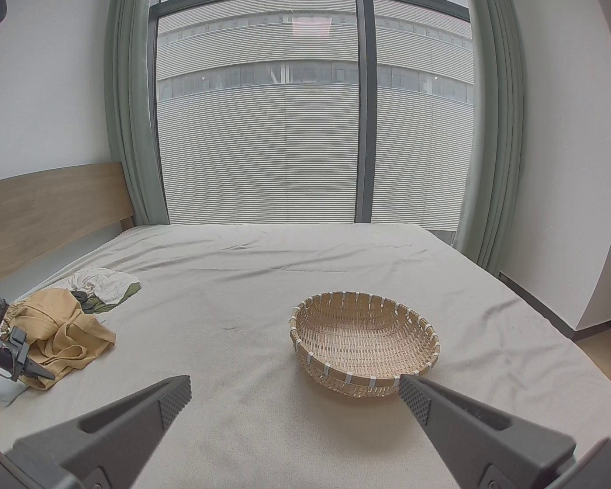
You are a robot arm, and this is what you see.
Query: Of the spot at (x=217, y=135) and the spot at (x=444, y=299), which sits deeper in the scene?
Result: the spot at (x=217, y=135)
Query: Quick one: the spot at (x=452, y=234) nearer the lens than the spot at (x=226, y=298)?
Result: no
Query: The spot at (x=449, y=220) — depth? Measure in centimeters.
Result: ~144 centimetres
